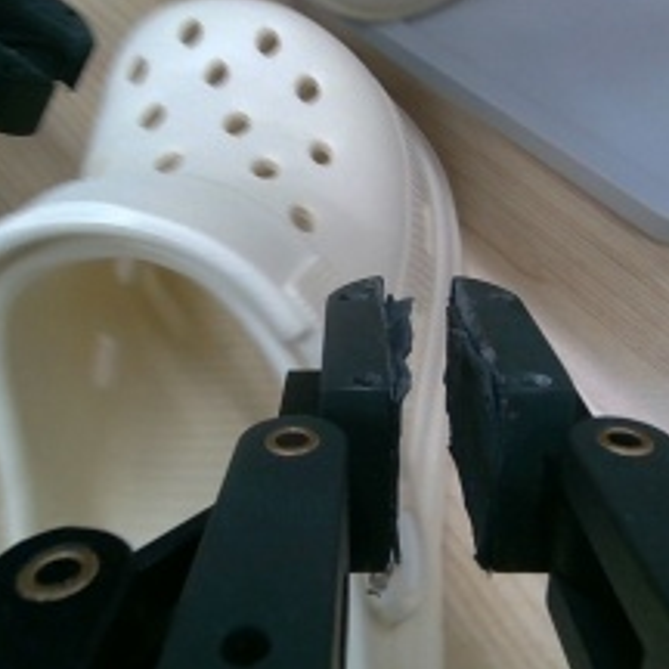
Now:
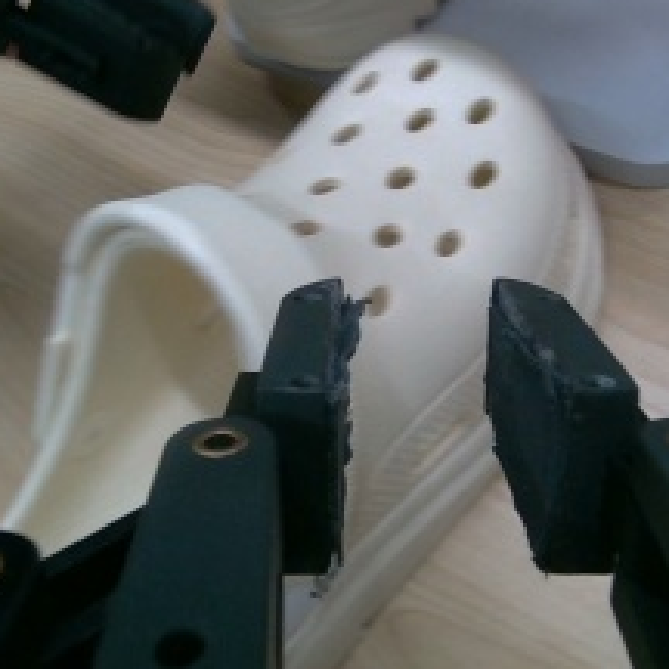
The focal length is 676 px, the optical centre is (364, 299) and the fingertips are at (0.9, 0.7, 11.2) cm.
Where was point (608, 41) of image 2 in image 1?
out of view
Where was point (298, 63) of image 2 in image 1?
[318, 0]
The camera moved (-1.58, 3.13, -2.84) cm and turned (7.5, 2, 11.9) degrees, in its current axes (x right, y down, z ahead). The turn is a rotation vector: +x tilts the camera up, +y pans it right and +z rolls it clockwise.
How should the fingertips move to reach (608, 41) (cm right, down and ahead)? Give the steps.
Same point in image 1: out of view, so can't triangulate
Estimated depth ≈ 26.1 cm
Right of the camera = (x − centre x) × depth ÷ focal length = (608 − 364) × 26.1 ÷ 676 = 9.4 cm
Down from the camera = (y − centre y) × depth ÷ focal length = (41 − 299) × 26.1 ÷ 676 = -10.0 cm
Offset = (right, down, depth) − fingertips = (9.4, -10.0, 26.1) − (0.9, 0.7, 11.2) = (8.5, -10.7, 14.9) cm
Between the fingers? no
